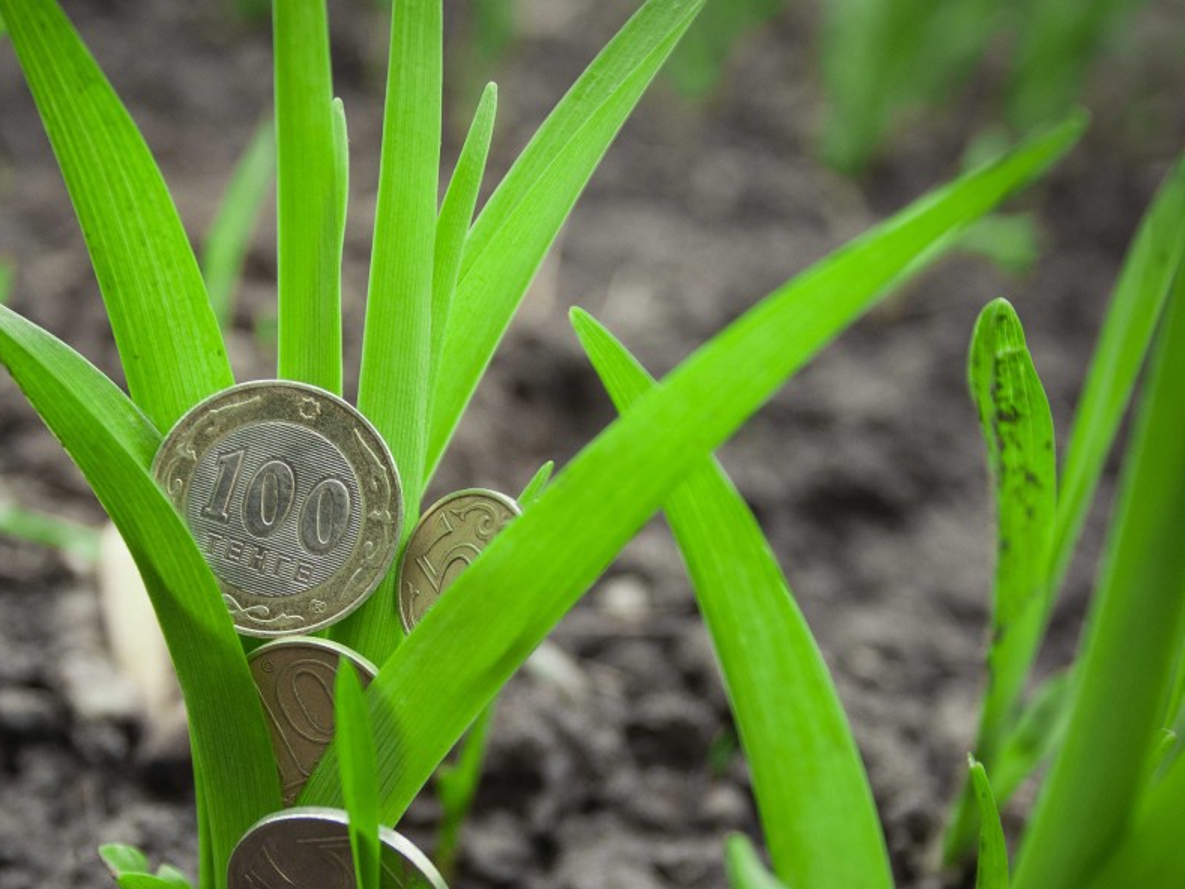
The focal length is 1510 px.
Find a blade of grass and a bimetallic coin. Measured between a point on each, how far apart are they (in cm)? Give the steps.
Blade of grass: at (173, 599), depth ≈ 13.9 cm
Bimetallic coin: at (284, 503), depth ≈ 15.0 cm
Offset across the image ≈ 1.3 cm
Depth offset = 15.0 − 13.9 = 1.1 cm
Straight-line distance = √(offset across the image² + depth offset²) = √(1.3² + 1.1²) = 1.7 cm
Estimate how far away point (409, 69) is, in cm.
14.3
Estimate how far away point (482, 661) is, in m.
0.135
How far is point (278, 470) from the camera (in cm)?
14.8
